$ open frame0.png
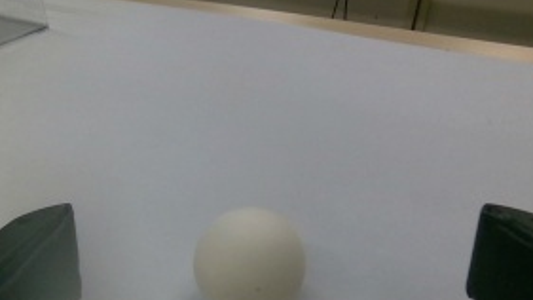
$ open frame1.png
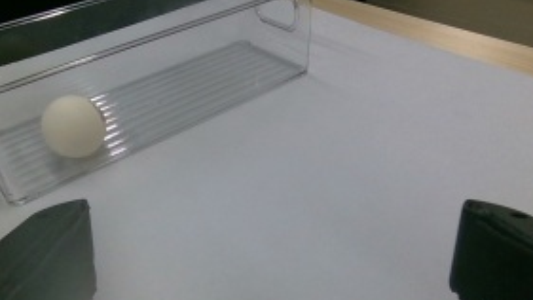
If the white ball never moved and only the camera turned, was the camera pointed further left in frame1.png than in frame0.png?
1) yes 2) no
2) no

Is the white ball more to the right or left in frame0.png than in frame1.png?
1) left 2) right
2) right

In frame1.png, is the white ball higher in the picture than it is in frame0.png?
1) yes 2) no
1) yes

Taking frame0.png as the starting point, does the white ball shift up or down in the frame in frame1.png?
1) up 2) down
1) up

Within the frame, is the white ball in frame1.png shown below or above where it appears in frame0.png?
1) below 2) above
2) above

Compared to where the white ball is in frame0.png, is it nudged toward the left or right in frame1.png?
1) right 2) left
2) left

